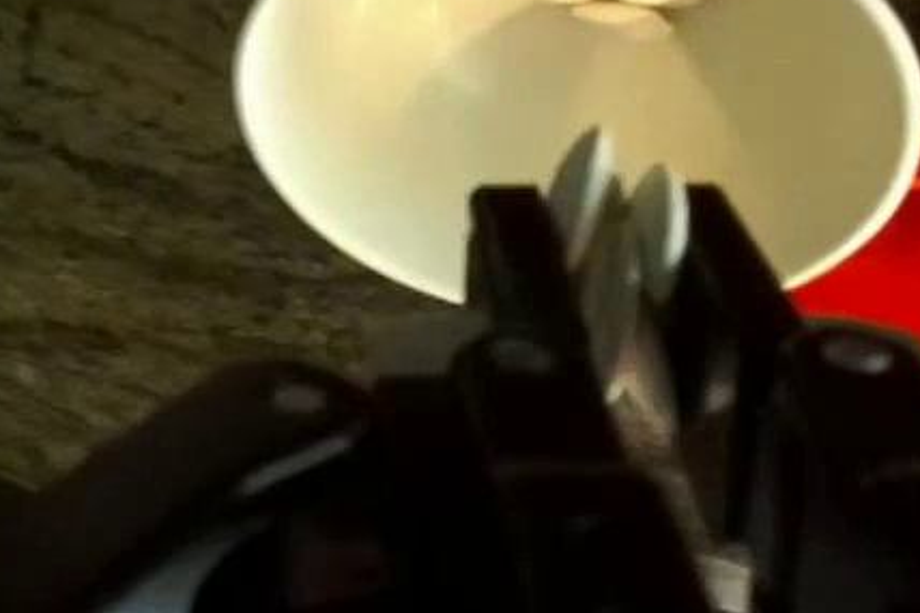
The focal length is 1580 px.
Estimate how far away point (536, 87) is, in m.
0.315
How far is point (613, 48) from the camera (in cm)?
31.2
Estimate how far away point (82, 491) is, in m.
0.109
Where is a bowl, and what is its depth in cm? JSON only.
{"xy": [422, 84], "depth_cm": 31.0}
